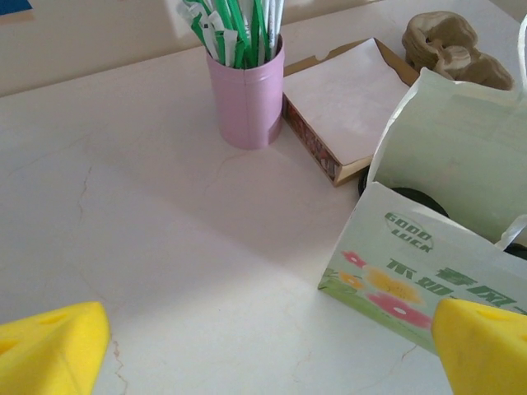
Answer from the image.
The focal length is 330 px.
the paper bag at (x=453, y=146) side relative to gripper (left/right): right
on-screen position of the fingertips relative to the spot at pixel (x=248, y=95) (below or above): below
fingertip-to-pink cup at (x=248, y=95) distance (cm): 37.2
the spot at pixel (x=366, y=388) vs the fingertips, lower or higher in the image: lower
